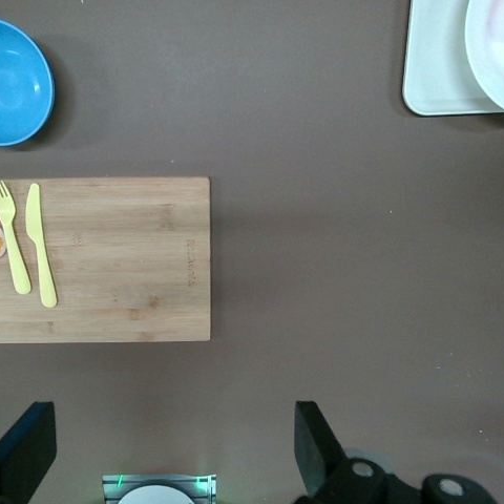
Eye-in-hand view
Q: Up or down relative to the camera picture to get the arm pointing at the wooden board at (127, 240)?
A: up
Q: In the left-right direction, how far is the wooden board at (127, 240) from the fingers (cm)? Roughly is fine. Count right as positive.
A: -9
Q: Would moving the gripper 72cm in its pointing direction leave it still before the wooden board at (127, 240)?
A: no
